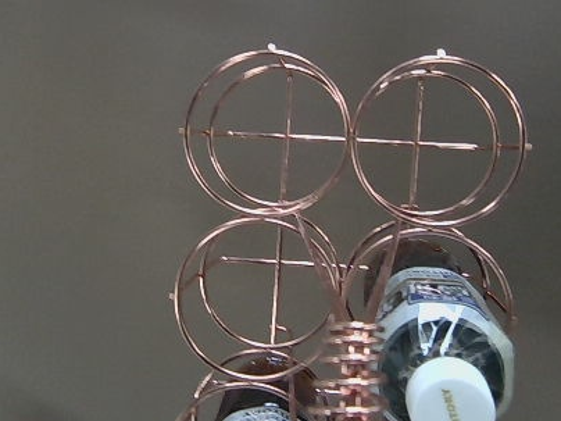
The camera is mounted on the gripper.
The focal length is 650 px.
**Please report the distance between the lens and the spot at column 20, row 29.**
Approx. 23.1 in.

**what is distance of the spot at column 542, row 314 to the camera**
Approx. 20.9 in.

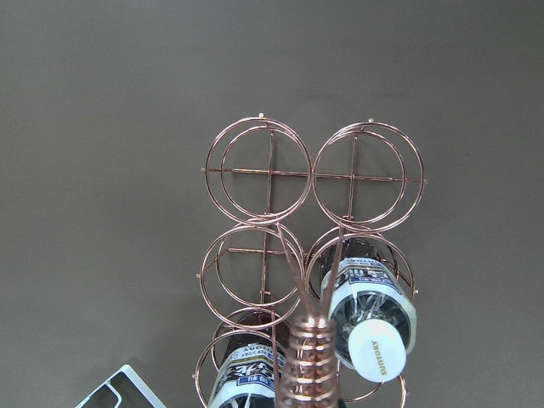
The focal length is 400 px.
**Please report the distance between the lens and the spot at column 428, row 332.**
Approx. 17.2 in.

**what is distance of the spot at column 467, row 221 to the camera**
Approx. 16.6 in.

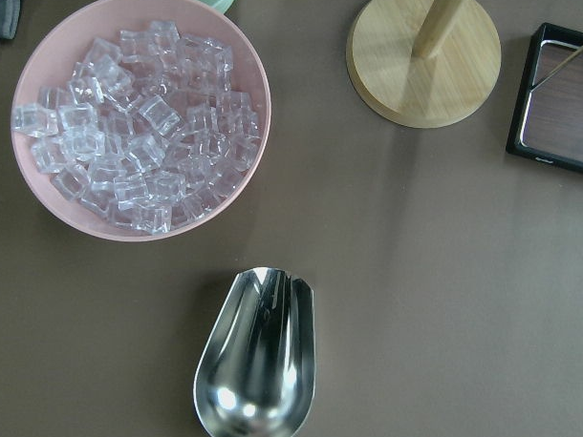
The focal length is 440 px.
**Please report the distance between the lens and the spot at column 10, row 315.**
Approx. 16.2 in.

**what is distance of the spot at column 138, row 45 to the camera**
Approx. 15.0 in.

